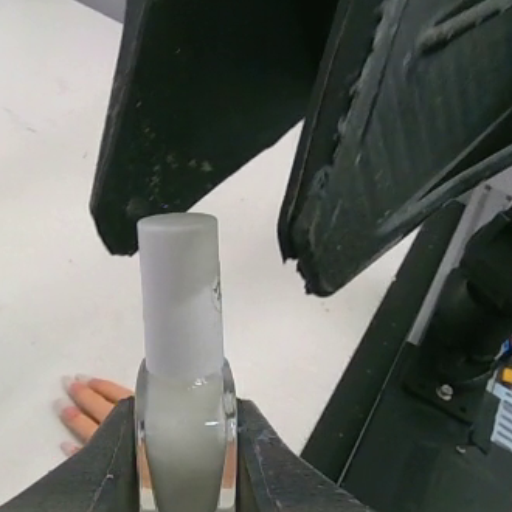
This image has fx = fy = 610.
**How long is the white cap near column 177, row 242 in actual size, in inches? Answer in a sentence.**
In the real world, the longest dimension of the white cap near column 177, row 242 is about 1.3 inches.

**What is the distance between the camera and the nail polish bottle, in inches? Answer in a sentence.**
From the look of it, the nail polish bottle is 4.7 inches from the camera.

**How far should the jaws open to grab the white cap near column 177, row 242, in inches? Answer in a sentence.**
In reality, the white cap near column 177, row 242 is 0.6 inches wide.

